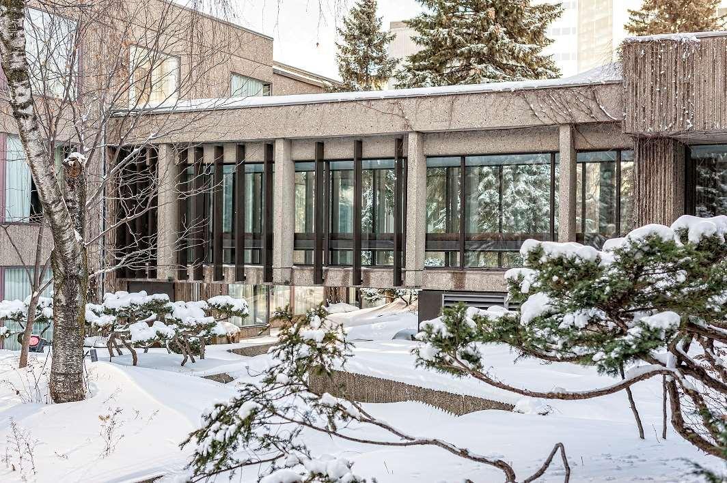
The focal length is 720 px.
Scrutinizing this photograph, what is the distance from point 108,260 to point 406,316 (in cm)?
1072

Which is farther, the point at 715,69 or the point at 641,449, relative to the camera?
the point at 715,69

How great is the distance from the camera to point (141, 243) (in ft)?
63.8

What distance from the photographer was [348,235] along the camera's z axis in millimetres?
17375

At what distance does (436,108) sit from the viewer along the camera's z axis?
15.9m

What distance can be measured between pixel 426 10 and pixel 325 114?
13.1 meters

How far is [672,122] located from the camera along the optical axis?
1238cm

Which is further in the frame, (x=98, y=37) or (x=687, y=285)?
(x=98, y=37)

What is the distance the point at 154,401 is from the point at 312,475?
5383mm

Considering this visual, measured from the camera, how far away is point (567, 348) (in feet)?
13.7

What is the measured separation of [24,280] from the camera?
1772cm

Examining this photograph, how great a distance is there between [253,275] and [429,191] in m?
4.98

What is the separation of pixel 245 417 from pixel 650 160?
1098cm

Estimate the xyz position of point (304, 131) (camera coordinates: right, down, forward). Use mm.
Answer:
(-1415, -2641, 17125)

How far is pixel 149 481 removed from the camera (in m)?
6.97

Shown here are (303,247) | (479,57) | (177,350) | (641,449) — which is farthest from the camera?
(479,57)

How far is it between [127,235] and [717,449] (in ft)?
57.8

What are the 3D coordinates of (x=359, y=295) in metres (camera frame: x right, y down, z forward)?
(-0.15, 2.21, 29.48)

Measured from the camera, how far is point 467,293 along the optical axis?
16.2 m

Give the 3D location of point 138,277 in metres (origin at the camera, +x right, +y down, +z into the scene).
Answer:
(-6.04, 0.96, 19.19)

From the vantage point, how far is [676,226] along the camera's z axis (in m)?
4.48

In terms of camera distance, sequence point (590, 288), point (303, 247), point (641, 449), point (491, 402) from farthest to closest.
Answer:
point (303, 247) > point (491, 402) > point (641, 449) > point (590, 288)

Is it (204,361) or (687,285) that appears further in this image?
(204,361)
